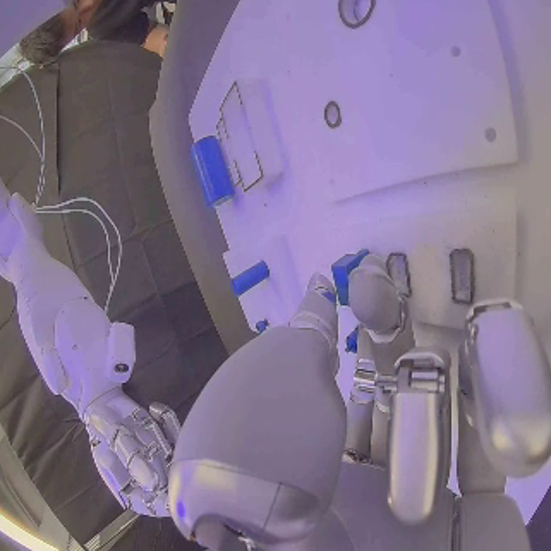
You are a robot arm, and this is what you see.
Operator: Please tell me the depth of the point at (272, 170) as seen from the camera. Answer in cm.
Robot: Approximately 17.6 centimetres
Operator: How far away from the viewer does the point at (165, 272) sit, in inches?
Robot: Approximately 40.6 inches
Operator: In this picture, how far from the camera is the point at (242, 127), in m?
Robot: Approximately 0.178 metres
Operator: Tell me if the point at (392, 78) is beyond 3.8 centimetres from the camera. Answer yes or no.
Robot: Yes
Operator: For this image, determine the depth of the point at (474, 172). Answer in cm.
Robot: Approximately 7.3 centimetres
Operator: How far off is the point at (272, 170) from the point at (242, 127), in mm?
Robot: Approximately 39 millimetres
